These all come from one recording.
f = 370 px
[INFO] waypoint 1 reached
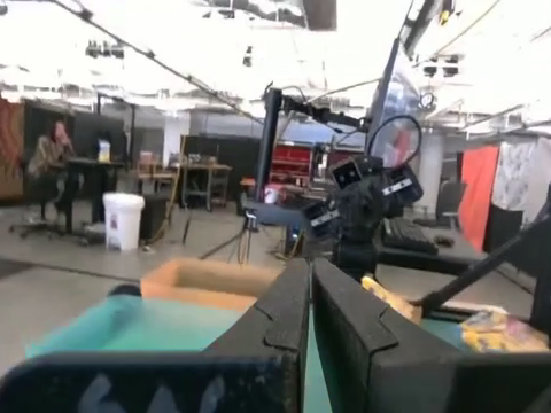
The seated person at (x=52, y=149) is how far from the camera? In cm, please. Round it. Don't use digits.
four hundred fifty-one centimetres
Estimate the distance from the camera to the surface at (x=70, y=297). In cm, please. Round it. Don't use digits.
two hundred eighty-two centimetres
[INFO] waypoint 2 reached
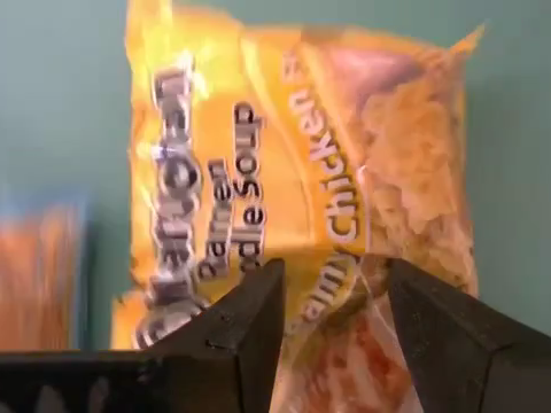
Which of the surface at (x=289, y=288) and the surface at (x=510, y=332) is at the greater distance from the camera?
the surface at (x=289, y=288)
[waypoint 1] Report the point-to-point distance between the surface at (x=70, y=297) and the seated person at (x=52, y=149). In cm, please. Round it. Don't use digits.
two hundred forty-seven centimetres
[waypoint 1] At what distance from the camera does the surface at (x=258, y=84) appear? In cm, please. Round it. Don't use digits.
five hundred thirty-nine centimetres
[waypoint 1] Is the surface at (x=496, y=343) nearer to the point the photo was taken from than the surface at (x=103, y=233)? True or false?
true
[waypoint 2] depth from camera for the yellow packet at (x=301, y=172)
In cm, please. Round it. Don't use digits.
eleven centimetres
